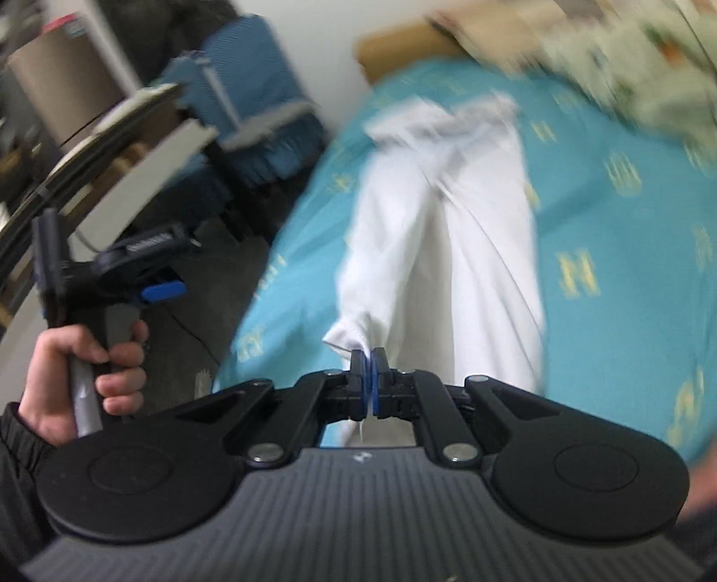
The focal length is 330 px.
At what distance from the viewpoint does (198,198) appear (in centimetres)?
142.1

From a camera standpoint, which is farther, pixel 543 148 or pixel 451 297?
pixel 543 148

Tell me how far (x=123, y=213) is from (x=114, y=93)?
1.618 metres

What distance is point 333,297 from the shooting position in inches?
15.89

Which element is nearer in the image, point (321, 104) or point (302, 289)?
point (302, 289)

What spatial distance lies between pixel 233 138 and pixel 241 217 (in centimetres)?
43.9

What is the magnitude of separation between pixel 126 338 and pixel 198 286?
4.356 feet

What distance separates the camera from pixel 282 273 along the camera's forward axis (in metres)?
0.493

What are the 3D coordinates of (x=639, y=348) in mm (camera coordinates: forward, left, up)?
(218, -246, -64)

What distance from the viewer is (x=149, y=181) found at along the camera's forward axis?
2.140 feet

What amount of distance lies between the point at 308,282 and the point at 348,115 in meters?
1.259

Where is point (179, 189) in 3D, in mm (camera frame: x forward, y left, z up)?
(1398, 896, 426)

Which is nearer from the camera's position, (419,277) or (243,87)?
(419,277)

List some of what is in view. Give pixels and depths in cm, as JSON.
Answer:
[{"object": "bed", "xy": [619, 269], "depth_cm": 28.0}, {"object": "white garment", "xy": [453, 242], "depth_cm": 36.5}]

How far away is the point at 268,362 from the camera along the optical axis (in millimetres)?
379

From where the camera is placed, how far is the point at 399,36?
101.1 centimetres

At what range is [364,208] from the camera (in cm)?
49.5

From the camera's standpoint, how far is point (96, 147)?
533mm
